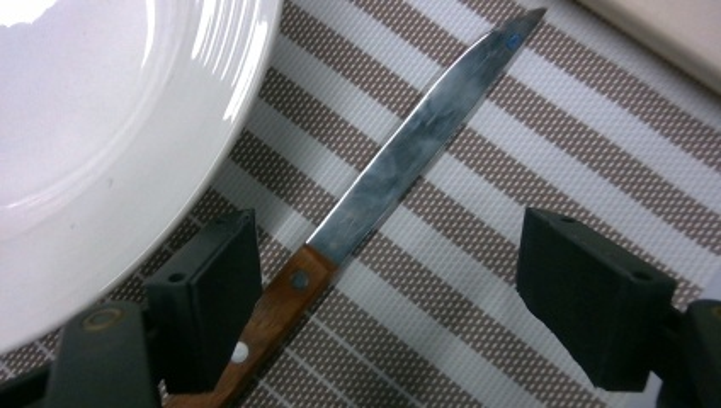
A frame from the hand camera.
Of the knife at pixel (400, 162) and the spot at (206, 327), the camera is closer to the spot at (206, 327).
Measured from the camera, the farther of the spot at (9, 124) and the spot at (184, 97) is the spot at (9, 124).
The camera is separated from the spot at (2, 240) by 117 millimetres.
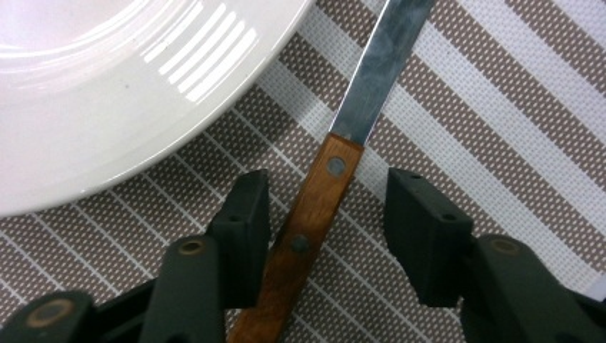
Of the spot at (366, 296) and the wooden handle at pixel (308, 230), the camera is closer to the wooden handle at pixel (308, 230).
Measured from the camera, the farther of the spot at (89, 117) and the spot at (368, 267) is the spot at (368, 267).
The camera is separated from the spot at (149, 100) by 86 millimetres.
